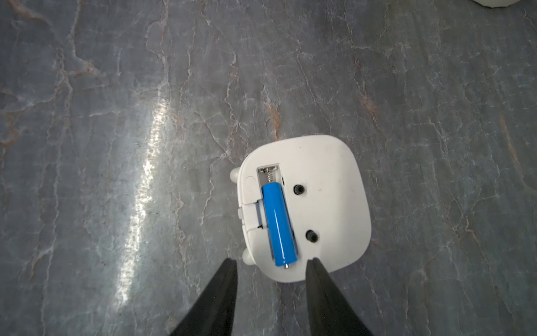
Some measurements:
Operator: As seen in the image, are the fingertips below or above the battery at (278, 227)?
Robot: Below
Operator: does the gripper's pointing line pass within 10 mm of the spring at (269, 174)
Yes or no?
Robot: No
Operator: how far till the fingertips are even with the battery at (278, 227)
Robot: Around 0.027 m
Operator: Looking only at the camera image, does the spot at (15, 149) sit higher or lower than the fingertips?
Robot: Higher
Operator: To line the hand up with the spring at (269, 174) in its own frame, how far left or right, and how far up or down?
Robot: Left: 0.001 m and up: 0.021 m
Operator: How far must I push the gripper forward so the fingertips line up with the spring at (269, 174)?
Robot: Around 0.054 m
